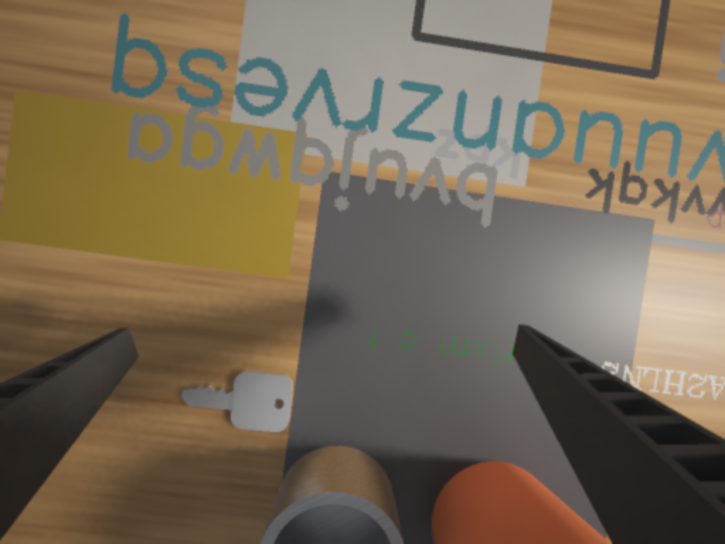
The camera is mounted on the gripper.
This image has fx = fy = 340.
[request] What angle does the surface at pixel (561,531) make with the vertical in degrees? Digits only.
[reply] 7
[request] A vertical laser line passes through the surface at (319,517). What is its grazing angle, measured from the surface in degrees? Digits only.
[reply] 90
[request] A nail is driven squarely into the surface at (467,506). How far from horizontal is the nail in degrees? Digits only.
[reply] 7
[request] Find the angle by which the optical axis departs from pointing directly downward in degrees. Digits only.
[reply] 2
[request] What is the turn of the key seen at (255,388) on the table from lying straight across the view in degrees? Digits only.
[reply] 6
